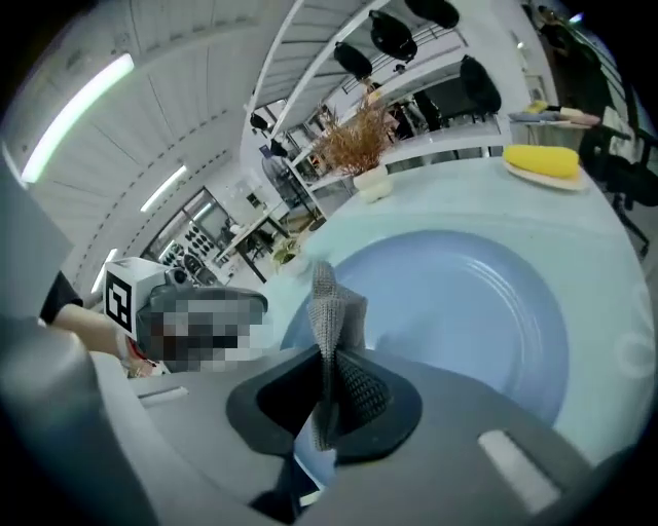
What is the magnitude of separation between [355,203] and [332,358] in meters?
0.463

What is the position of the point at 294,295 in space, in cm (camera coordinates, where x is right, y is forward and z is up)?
(-6.5, 30.0, -5.8)

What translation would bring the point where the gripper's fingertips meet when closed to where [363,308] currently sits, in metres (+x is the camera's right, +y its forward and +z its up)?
(0.037, 0.018, 0.018)

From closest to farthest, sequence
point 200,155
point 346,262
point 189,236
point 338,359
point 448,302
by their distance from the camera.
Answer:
point 338,359, point 448,302, point 346,262, point 200,155, point 189,236

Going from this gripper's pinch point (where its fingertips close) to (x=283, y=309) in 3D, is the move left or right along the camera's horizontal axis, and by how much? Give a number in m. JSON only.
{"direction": "left", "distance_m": 0.078}

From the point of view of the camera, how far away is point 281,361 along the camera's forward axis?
76 millimetres

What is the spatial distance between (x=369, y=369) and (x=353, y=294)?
2.47 inches

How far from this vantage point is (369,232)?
0.304 metres

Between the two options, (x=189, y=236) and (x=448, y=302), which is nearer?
(x=448, y=302)

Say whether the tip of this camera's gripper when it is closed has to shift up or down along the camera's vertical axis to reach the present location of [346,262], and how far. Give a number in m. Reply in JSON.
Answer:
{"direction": "up", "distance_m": 0.058}

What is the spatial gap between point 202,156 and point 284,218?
274.5cm

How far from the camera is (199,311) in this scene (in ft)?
0.423

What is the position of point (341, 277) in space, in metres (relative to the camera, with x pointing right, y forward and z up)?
(0.020, 0.220, -0.017)

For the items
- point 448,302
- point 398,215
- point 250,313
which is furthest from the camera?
point 398,215

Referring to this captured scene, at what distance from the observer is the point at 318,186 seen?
1696mm

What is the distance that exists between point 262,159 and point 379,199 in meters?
5.047

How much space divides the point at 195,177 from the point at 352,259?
539.3 cm

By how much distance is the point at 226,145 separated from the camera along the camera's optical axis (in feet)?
10.121

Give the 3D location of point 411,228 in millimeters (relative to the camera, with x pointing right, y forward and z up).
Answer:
(141, 238, 63)

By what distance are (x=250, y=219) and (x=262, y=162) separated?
1771 millimetres

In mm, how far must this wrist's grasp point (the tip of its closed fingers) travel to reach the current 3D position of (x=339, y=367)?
26

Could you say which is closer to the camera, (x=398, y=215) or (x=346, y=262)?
(x=346, y=262)

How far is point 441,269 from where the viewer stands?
0.489 ft

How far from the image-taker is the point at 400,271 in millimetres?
183

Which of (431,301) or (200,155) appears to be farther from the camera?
(200,155)

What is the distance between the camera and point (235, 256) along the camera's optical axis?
4.010m

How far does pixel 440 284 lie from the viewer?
0.462ft
